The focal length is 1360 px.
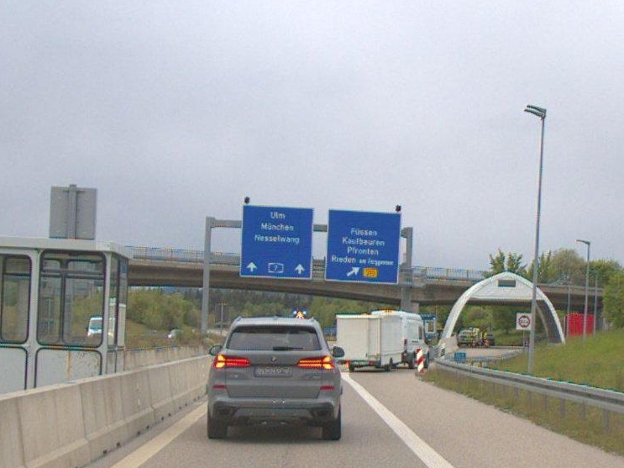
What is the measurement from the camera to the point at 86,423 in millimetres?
15906

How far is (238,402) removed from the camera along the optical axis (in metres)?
18.8

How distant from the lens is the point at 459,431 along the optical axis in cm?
2213

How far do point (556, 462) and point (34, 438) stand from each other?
6.88m

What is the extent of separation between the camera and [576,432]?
22210 mm

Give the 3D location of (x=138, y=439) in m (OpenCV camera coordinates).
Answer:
(-2.48, 2.82, 19.40)

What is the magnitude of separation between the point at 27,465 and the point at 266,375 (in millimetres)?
6655

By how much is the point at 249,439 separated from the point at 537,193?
36811 millimetres

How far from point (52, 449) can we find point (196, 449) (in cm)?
452

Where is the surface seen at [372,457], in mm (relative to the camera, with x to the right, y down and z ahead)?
(767, 2713, 17127)

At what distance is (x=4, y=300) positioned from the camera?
77.3 ft

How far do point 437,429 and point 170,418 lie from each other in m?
5.10

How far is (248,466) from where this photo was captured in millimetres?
15674

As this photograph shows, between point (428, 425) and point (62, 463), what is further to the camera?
point (428, 425)

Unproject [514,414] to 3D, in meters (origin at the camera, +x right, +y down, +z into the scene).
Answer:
(4.07, 3.46, 27.04)

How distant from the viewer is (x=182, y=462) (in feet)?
52.8

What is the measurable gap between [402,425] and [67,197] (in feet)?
71.1

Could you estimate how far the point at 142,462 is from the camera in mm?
16088

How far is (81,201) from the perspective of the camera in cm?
4270
